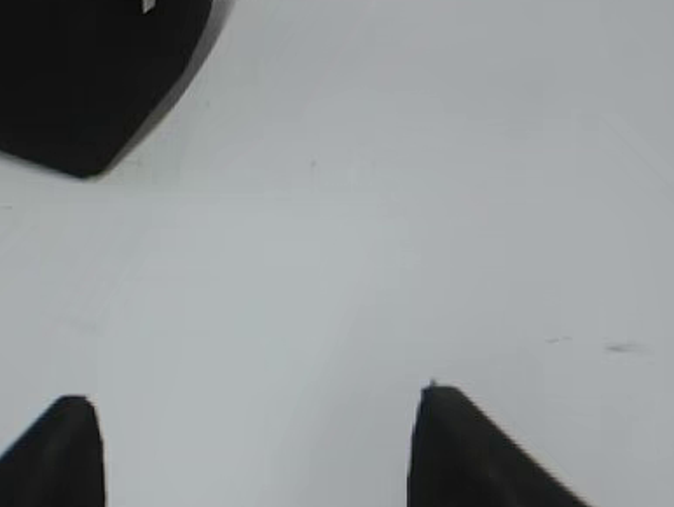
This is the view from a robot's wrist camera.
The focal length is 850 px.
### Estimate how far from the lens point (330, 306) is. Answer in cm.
39.9

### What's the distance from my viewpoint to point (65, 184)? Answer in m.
0.423

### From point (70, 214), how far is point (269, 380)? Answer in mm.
132

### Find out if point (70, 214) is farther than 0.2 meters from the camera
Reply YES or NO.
YES

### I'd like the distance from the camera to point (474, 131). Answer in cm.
47.2

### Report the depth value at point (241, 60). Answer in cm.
48.6

